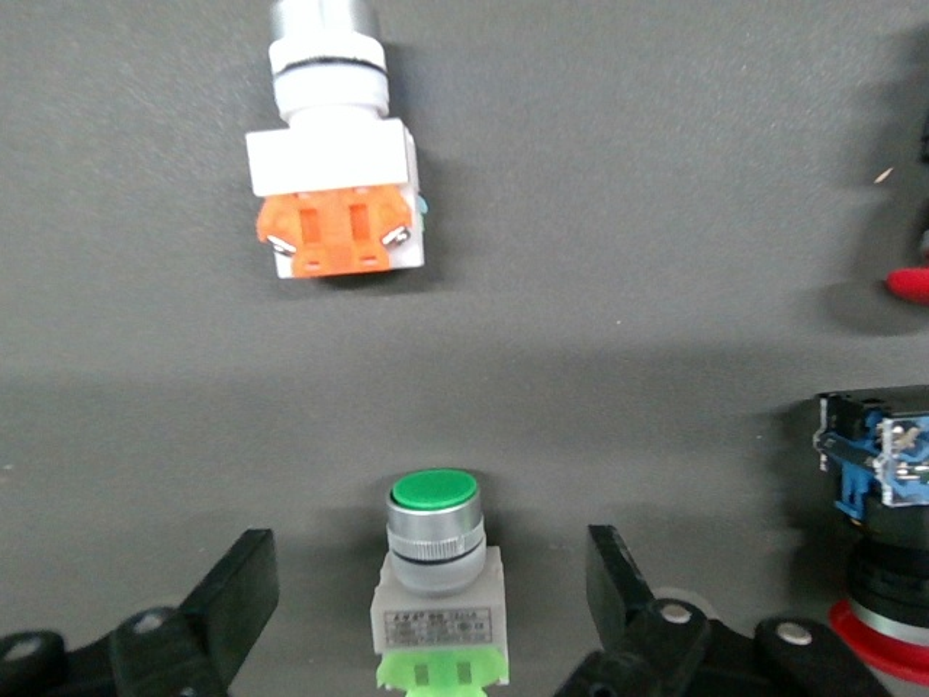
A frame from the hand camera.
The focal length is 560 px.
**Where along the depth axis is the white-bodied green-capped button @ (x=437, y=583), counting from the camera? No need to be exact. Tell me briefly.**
The distance from the camera to the white-bodied green-capped button @ (x=437, y=583) is 0.15 meters.

